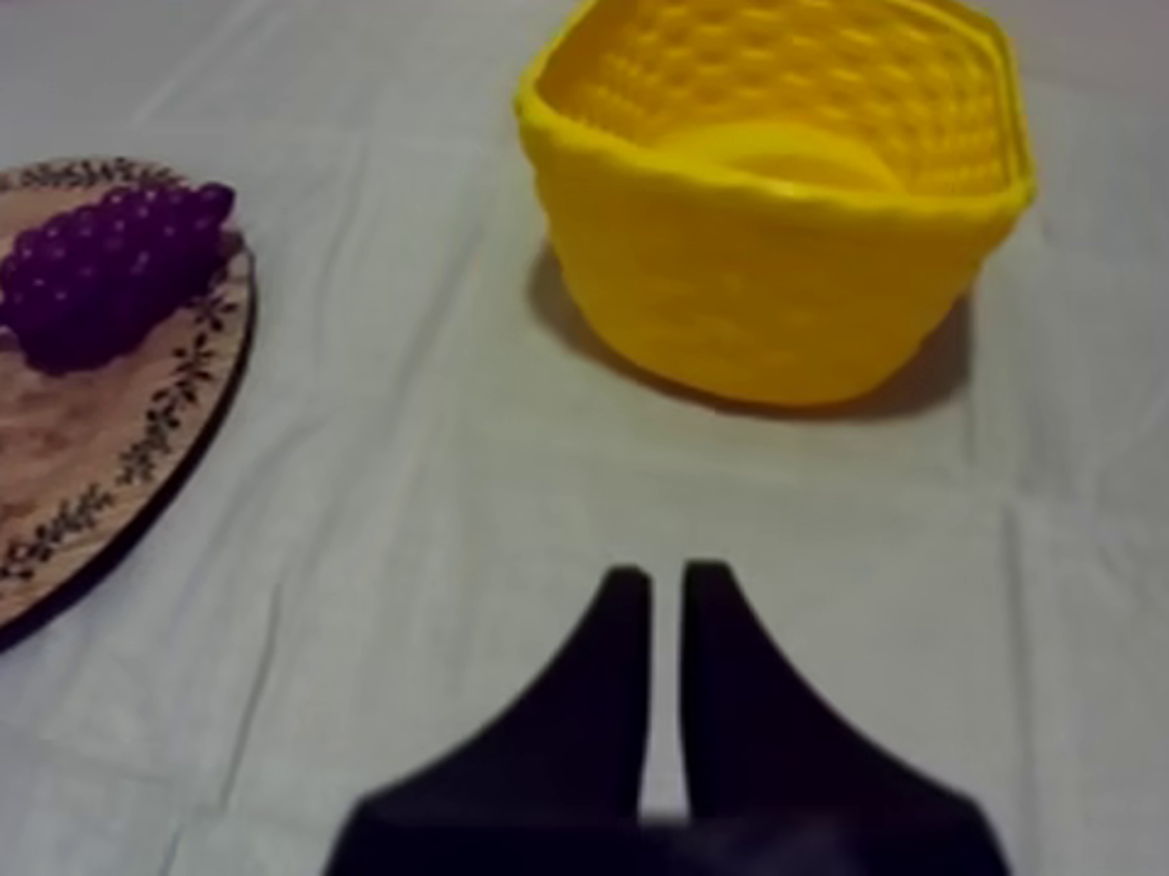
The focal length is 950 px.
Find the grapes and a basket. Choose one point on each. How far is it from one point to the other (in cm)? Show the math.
Grapes: pixel (98, 272), depth ≈ 31.8 cm
Basket: pixel (760, 301), depth ≈ 31.0 cm
Difference across the image ≈ 26.0 cm
Depth difference = 31.8 − 31.0 = 0.8 cm
Straight-line distance = √(difference across the image² + depth difference²) = √(26.0² + 0.8²) = 26.0 cm
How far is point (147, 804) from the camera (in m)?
0.230
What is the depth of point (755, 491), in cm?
33.7
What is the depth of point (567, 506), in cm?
32.3
